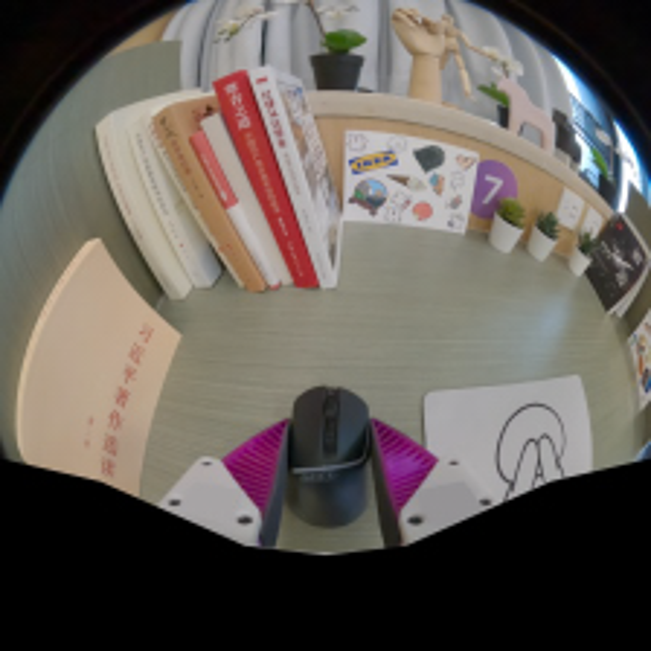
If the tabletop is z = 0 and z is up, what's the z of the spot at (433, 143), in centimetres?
14.1 centimeters
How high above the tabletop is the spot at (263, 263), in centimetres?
4.1 centimeters
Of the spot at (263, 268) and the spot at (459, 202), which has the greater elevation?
The spot at (459, 202)
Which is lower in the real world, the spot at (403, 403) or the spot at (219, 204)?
The spot at (403, 403)
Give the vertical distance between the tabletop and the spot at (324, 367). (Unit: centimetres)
0.0 centimeters
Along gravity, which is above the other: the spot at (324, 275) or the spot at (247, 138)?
The spot at (247, 138)
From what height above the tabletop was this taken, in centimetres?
20.7 centimeters
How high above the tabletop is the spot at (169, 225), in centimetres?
10.0 centimeters
